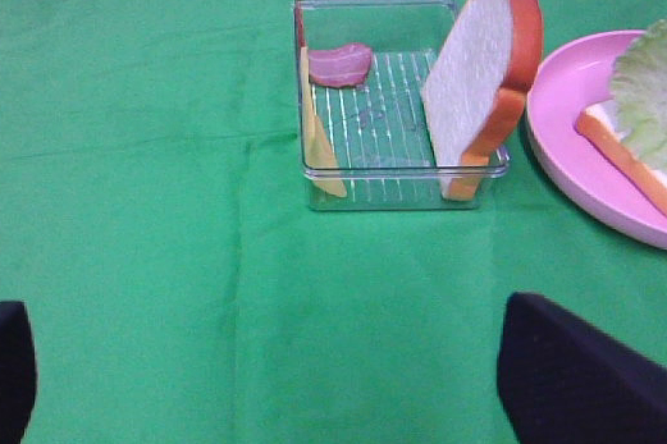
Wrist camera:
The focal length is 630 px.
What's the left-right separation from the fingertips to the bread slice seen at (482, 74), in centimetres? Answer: right 14.0 cm
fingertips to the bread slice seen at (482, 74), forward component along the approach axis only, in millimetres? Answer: 291 mm
